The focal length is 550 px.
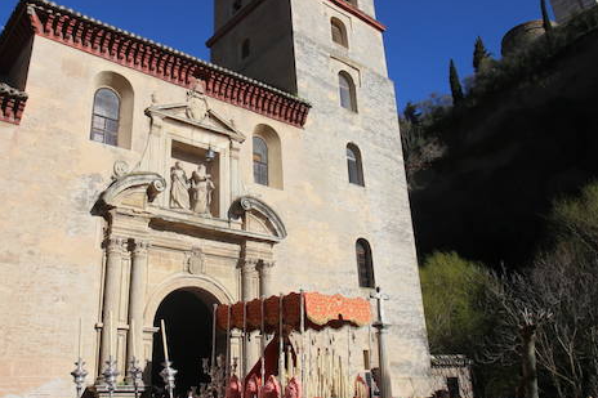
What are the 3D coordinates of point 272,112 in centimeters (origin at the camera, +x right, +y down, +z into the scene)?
(-96, -301, 1899)

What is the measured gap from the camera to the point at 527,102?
41.5 meters

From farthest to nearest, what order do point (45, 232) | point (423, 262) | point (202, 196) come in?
point (423, 262), point (202, 196), point (45, 232)

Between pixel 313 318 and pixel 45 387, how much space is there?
6.08 meters

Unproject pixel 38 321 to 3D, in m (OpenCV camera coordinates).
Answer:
(-5.93, 2.77, 12.03)

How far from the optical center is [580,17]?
42.5 metres

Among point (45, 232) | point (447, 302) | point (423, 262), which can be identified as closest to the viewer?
point (45, 232)

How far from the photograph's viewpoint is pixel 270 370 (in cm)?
1341

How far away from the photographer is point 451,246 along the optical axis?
40308 mm

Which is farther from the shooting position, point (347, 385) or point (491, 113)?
point (491, 113)

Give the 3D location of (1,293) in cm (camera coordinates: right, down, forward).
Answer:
(-661, 209, 1170)

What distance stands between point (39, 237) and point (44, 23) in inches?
238

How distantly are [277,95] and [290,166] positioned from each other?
2.50 meters

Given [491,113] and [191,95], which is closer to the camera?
[191,95]

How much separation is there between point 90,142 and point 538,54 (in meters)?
37.8

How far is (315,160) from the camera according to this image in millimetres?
19637

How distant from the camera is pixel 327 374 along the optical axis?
16.3m

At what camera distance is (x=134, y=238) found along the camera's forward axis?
1394 centimetres

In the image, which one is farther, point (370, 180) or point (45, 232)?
point (370, 180)

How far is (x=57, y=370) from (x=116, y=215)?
155 inches

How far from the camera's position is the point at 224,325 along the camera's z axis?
15238 mm

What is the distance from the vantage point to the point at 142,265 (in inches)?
547

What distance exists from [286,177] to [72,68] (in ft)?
24.8
